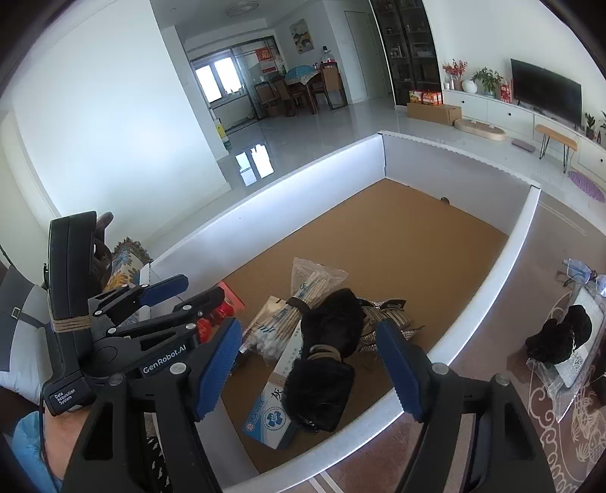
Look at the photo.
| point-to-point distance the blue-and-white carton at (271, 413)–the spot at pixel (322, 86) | 444.5 cm |
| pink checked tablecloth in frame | N |
